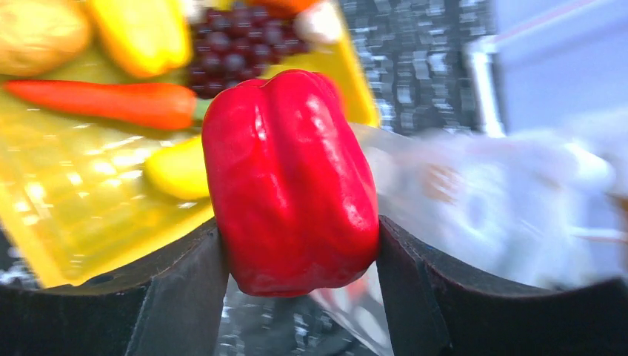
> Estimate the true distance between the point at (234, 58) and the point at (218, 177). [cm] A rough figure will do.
23
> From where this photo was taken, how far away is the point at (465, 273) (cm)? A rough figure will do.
8
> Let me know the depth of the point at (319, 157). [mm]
108
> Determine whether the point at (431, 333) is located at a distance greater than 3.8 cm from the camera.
yes
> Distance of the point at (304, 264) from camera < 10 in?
yes
